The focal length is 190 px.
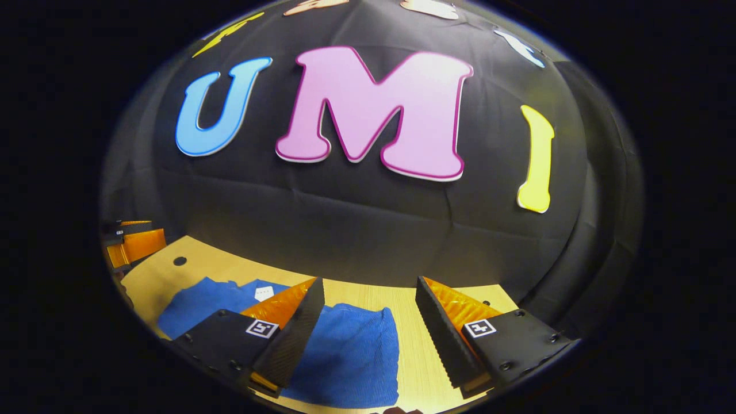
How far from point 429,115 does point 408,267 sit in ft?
1.253

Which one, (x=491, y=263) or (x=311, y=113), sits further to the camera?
(x=491, y=263)

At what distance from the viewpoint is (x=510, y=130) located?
0.273 m

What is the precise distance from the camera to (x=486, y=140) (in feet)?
0.966

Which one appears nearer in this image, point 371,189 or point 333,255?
point 371,189

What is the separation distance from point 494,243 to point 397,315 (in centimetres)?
32.0

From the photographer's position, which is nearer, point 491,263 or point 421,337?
point 421,337

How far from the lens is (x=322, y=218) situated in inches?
14.76

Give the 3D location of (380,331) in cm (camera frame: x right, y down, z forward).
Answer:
(2.3, 26.7, 28.7)

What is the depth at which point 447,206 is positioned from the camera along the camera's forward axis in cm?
35.2

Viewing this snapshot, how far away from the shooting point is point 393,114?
0.926ft

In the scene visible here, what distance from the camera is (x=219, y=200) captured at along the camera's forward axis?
36.0 centimetres

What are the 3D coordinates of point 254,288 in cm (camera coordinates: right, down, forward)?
(-27.2, 20.7, 33.4)

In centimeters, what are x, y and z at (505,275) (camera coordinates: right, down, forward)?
(45.3, 23.9, 44.7)

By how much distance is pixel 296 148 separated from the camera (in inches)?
12.31

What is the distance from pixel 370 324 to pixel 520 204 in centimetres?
47.4

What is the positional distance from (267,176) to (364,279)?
1.193 ft

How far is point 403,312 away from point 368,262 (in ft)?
0.533

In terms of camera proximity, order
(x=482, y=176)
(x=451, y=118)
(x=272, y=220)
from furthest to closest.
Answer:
1. (x=272, y=220)
2. (x=482, y=176)
3. (x=451, y=118)

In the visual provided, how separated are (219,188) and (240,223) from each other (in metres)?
0.118

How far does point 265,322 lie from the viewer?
65mm

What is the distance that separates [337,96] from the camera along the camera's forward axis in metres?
0.271

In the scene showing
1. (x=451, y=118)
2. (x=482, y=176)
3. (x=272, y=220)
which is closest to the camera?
(x=451, y=118)
